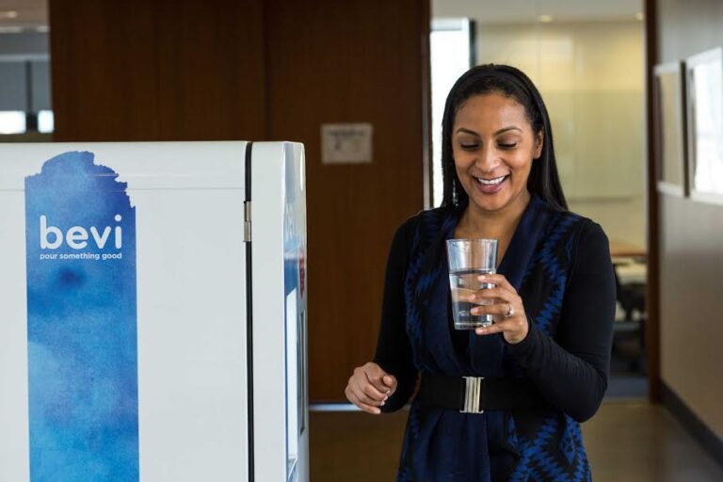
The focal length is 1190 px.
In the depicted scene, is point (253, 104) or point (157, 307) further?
point (253, 104)

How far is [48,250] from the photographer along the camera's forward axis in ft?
5.49

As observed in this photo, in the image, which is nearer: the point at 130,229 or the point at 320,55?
the point at 130,229

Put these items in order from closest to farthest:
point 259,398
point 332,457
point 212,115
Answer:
point 259,398
point 332,457
point 212,115

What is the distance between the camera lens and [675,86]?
6773mm

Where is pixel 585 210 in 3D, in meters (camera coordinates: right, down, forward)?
(1.58, -0.22, 8.41)

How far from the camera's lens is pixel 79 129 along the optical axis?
729cm

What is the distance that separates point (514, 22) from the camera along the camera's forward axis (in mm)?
7711

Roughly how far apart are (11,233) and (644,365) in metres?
7.69

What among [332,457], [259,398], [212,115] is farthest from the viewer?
[212,115]

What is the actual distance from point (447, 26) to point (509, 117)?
576cm

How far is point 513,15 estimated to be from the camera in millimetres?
7711

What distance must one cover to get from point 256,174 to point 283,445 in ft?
1.26

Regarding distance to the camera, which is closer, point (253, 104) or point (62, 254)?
point (62, 254)

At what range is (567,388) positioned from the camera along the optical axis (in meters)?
1.72

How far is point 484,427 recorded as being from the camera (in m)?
1.80

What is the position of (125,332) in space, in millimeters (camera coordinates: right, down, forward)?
(-330, 128, 1669)

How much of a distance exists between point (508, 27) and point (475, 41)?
28cm

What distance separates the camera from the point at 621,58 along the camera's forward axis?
27.1 feet

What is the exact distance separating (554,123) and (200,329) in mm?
6752

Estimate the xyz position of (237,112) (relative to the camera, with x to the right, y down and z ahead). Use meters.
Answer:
(-0.76, -0.78, 7.27)

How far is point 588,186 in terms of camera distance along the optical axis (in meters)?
8.39

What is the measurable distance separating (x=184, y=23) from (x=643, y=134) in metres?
3.08
